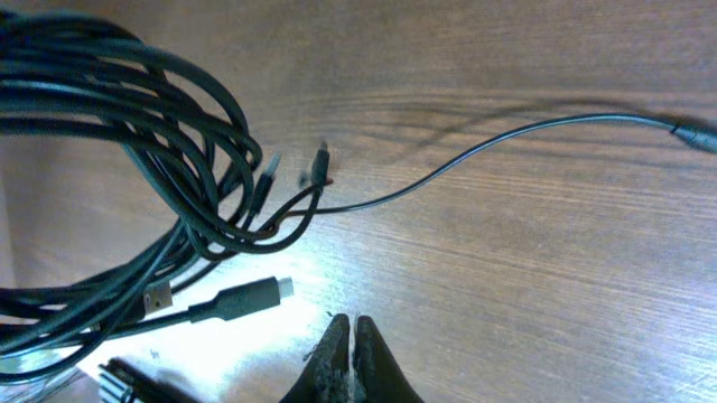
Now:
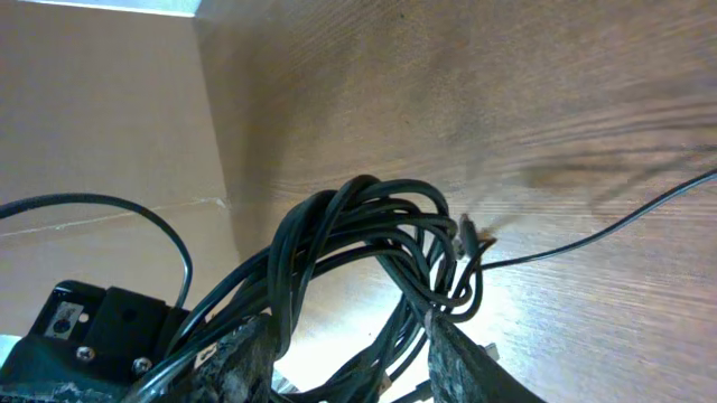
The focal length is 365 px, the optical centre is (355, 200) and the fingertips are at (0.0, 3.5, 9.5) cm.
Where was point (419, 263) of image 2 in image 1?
[205, 183]
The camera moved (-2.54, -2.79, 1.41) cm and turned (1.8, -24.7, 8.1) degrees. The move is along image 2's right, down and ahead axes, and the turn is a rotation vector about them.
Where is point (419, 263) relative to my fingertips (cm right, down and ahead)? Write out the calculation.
Match in image 1: (205, 183)
Lens distortion: small
Without the rotation = (205, 183) rotated by (-1.8, 24.7, -8.1) degrees = (370, 204)
Parallax in y = 204 − 263 = -59 px
Pixels from centre = 204 − 200 = 4 px
Depth = (focal length × move down − pixels from centre × move ahead) ÷ parallax = (365 × (-2.79) − 4 × 1.41) ÷ (-59) = (-1018.35 − 5.64) ÷ (-59) = -1023.99 ÷ (-59) = 17.4 cm
Right of the camera = (x − centre x) × depth ÷ focal length = (419 − 355) × 17.4 ÷ 365 = 3.1 cm
Down from the camera = (y − centre y) × depth ÷ focal length = (263 − 200) × 17.4 ÷ 365 = 3.0 cm
Offset = (right, down, depth) − fingertips = (3.1, 3.0, 17.4) − (0.0, 3.5, 9.5) = (3.1, -0.5, 7.9) cm
Is that point where the fingertips would close? no
